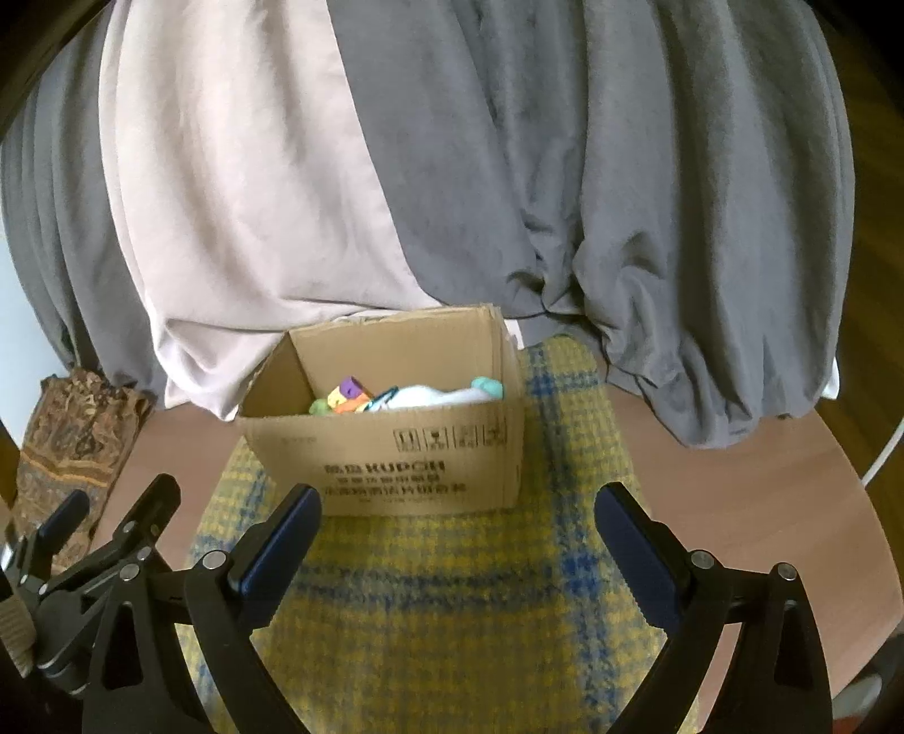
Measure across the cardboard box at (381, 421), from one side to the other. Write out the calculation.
Physical span ≈ 20.2 cm
Opposite edges: (376, 318), (386, 514)
Span in pixels = √((386 − 376)² + (514 − 318)²) = 196 px
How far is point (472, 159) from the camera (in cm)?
32.2
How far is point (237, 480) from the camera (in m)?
0.386
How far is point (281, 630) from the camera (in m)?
0.239
